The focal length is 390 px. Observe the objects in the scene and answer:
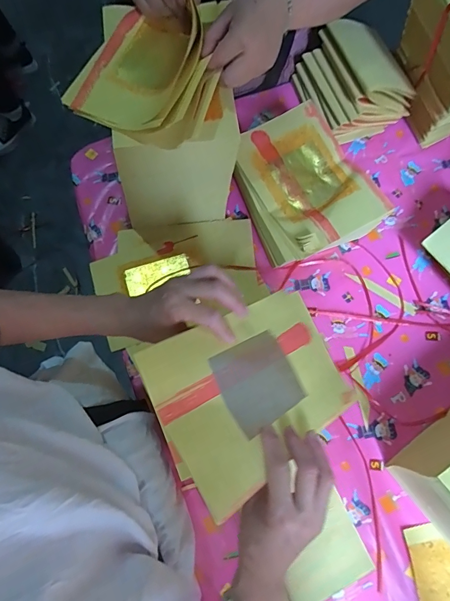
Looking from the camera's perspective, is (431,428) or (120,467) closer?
(120,467)

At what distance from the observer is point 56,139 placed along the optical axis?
5.226 ft

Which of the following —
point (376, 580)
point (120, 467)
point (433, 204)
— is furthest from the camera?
point (433, 204)

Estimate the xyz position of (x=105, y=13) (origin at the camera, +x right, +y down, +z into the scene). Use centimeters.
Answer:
(-16.9, -40.6, 55.0)

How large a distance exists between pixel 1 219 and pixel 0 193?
11.5 centimetres

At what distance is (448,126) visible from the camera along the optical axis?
677 mm

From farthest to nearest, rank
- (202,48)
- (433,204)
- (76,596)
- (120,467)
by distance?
1. (433,204)
2. (202,48)
3. (120,467)
4. (76,596)

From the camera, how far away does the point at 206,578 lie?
1.742ft

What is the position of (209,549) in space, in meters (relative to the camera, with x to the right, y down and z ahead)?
(-0.022, 0.348, 0.544)

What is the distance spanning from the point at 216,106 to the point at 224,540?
0.584m

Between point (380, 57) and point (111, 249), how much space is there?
550 millimetres

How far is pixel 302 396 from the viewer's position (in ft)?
1.456

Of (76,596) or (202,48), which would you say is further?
(202,48)

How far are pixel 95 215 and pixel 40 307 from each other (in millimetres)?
334

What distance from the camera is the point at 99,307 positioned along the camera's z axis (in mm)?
427

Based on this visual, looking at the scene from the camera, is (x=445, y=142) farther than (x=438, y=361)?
Yes

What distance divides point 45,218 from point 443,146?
1400mm

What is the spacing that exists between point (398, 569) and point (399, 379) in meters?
0.262

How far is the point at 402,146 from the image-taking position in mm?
717

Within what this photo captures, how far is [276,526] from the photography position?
340 millimetres

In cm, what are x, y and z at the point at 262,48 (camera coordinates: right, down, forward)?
(4.5, -29.9, 46.1)

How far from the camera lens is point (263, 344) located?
44.8cm

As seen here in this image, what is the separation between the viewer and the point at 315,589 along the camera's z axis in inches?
18.54
